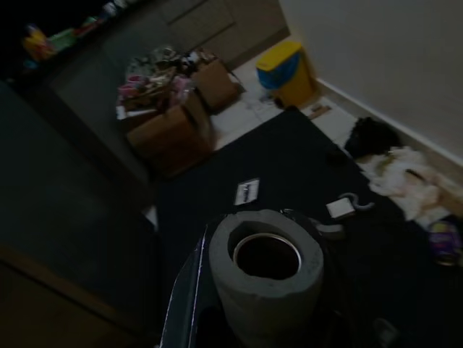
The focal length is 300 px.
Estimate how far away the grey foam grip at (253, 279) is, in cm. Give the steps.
True size ~ 2.3 cm
Endpoints: (215, 282), (322, 275)
Size in pixels = sqrt((322 - 215)**2 + (282 - 275)**2) = 107 px
Distance = focal length * true size / size in pixels = 300 * 2.3 / 107 = 6.4 cm
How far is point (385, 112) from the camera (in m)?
1.049
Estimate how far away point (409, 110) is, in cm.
91.8
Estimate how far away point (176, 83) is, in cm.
161.3
